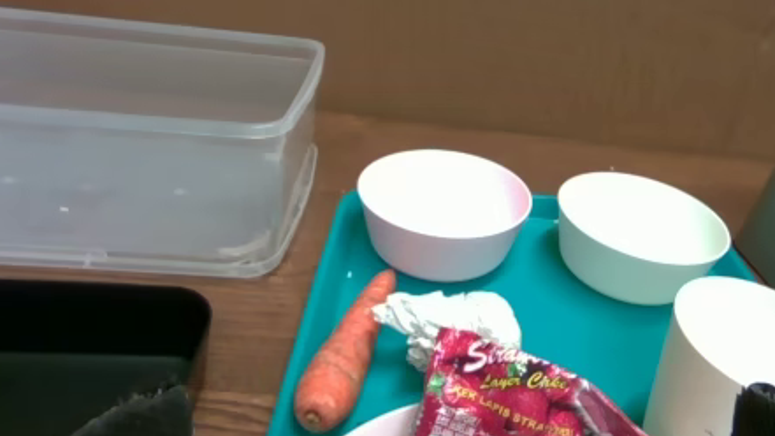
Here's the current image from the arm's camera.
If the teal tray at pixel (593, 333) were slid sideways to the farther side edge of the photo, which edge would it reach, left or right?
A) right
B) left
B

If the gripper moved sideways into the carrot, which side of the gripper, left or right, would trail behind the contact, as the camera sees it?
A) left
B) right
B

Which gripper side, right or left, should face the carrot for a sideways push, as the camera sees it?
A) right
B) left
B

